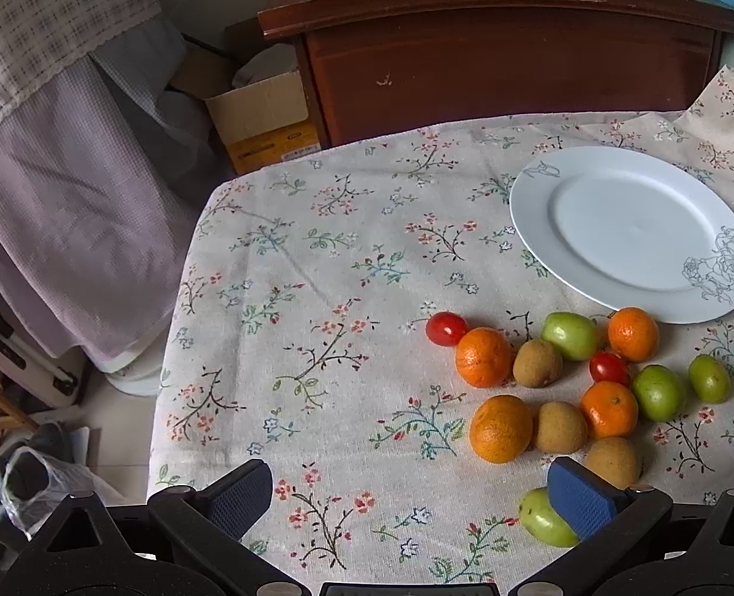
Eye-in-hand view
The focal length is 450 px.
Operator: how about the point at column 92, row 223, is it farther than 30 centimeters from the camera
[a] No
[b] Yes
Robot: b
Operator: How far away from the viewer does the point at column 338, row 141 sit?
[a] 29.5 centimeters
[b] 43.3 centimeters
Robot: b
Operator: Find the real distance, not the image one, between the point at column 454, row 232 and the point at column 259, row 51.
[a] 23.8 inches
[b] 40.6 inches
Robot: a
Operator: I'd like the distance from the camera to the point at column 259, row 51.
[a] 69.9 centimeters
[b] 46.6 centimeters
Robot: a
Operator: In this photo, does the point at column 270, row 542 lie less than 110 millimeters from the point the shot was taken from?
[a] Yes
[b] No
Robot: b
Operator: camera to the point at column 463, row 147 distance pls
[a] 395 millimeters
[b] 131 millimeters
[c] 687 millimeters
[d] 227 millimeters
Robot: a
